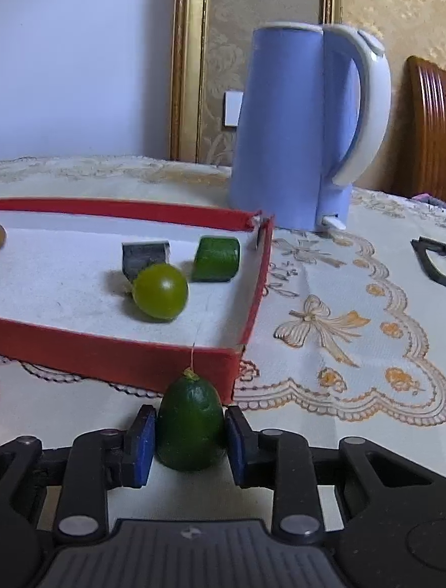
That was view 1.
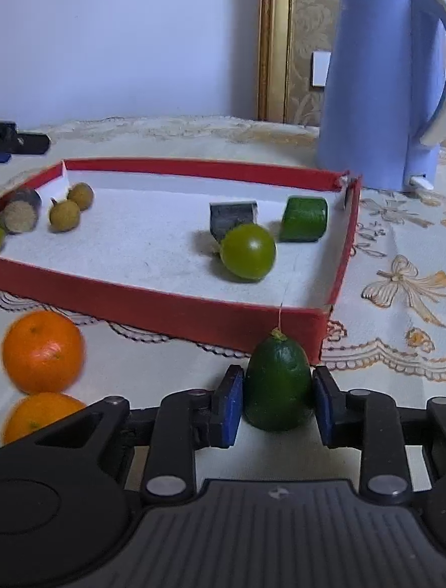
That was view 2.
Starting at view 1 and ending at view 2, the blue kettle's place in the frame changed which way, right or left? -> Right.
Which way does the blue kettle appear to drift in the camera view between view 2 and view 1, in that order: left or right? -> Left.
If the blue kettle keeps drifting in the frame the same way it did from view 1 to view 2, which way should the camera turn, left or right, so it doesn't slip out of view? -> Right.
